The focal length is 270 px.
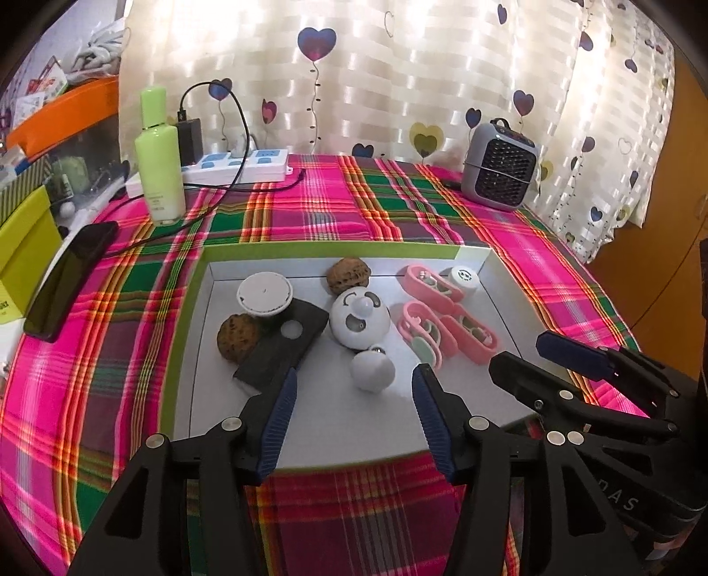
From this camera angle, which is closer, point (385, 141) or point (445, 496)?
point (445, 496)

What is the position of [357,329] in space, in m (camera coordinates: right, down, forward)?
(0.002, 0.017, 0.165)

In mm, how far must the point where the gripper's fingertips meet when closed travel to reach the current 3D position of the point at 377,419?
38

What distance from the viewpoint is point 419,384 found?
10.6cm

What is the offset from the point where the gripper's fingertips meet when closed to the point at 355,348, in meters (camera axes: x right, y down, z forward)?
(0.001, -0.005, 0.038)

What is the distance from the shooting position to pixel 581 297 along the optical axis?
0.261 meters

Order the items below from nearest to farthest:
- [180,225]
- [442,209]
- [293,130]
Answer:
1. [180,225]
2. [442,209]
3. [293,130]

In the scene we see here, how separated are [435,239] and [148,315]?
0.277 meters

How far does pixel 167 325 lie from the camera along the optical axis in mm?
163

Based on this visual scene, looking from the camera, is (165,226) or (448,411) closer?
(448,411)

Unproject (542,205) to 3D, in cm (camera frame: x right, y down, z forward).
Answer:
(50.4, -25.6, 57.0)

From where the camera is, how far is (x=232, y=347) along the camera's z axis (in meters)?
0.139

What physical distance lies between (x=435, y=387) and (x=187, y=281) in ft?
0.652

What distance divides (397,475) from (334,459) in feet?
0.114

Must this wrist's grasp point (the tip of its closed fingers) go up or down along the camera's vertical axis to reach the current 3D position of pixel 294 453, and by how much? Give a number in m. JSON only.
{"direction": "down", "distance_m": 0.045}

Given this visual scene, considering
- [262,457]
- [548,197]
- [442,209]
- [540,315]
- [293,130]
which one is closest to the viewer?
[262,457]

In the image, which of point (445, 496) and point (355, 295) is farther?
point (355, 295)

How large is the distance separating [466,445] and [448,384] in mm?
101

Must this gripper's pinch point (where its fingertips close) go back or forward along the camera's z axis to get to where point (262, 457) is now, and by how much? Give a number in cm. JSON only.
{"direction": "back", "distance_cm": 6.4}

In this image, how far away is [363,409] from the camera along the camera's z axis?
14.8cm

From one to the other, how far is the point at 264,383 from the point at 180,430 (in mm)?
54

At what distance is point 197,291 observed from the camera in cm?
15.6

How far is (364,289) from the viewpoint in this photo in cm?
18.2

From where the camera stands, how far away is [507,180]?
1.100ft

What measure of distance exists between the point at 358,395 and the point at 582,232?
0.938 metres

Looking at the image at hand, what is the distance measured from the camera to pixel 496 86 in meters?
0.370

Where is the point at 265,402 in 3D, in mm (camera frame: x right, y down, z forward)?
(-31, 35, 86)
